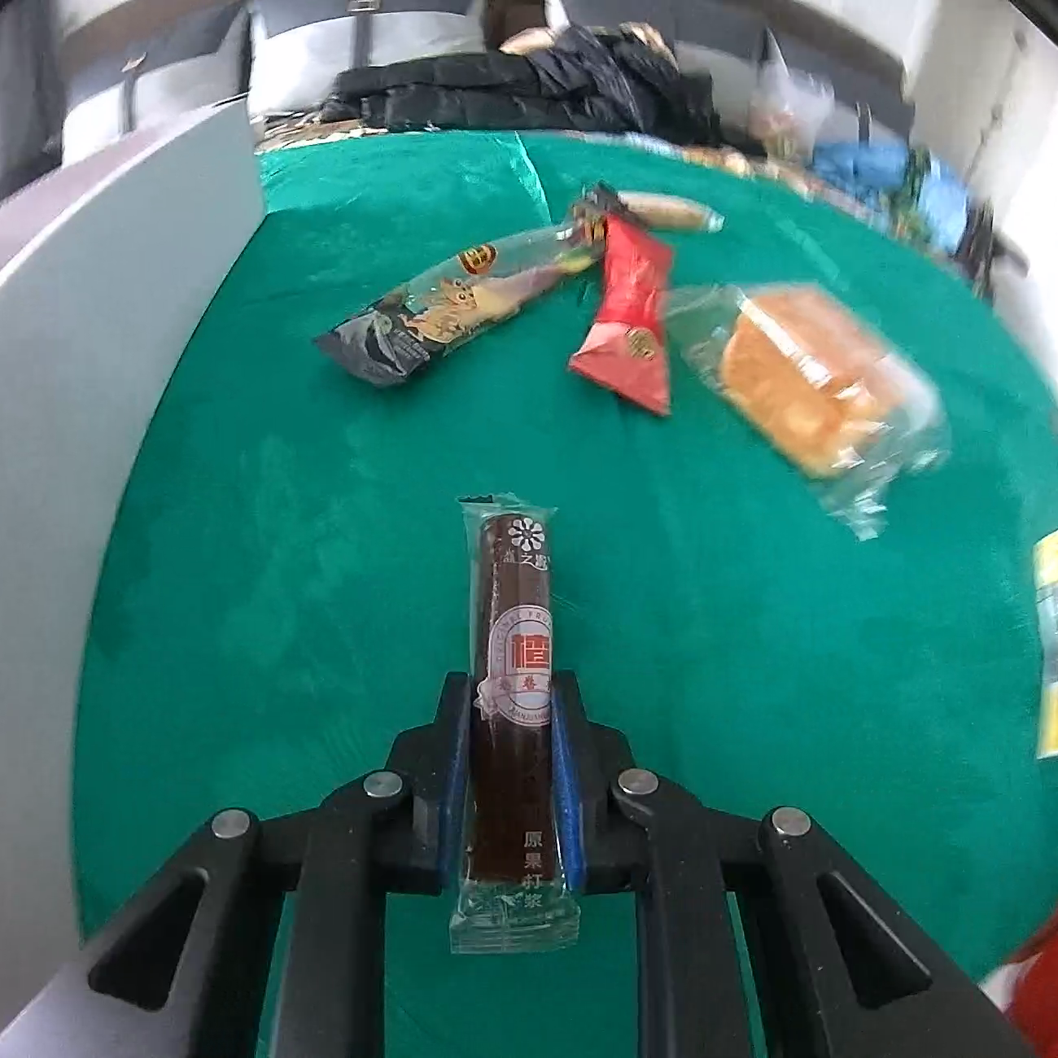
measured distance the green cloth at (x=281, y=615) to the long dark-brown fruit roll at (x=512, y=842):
9.2 cm.
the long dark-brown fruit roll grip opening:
1.5 cm.
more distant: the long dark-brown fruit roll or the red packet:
The red packet.
